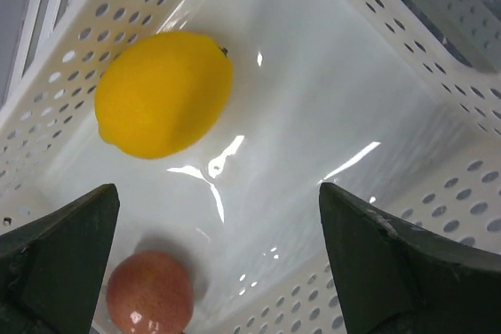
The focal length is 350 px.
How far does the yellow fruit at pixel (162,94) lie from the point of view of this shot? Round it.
That's 19 cm.
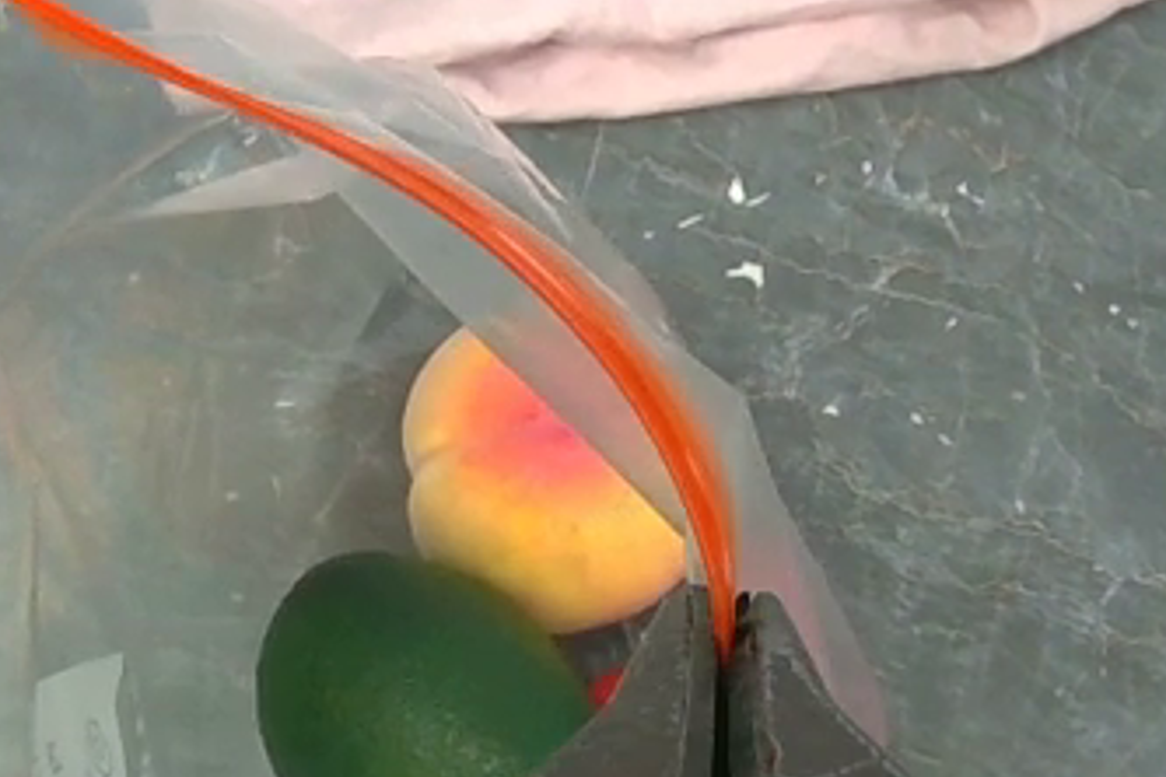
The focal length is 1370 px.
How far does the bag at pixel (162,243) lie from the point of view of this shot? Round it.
That's 35 cm.
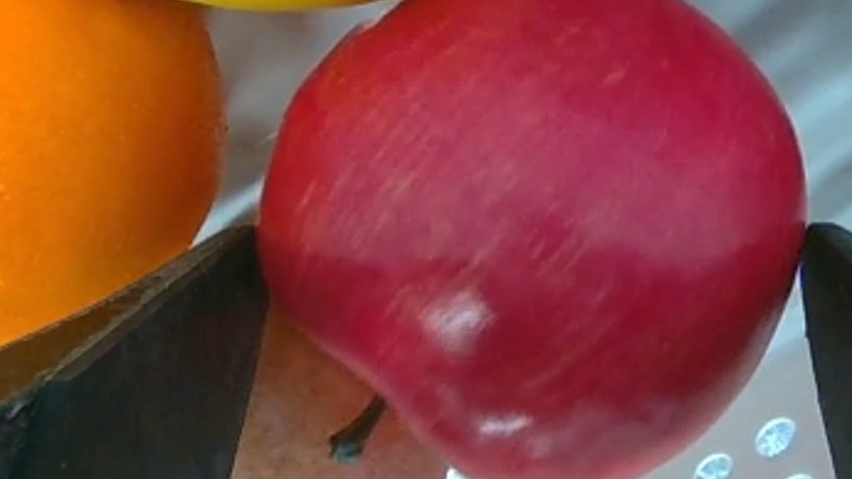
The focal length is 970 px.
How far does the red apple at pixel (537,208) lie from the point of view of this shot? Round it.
That's 12 cm.
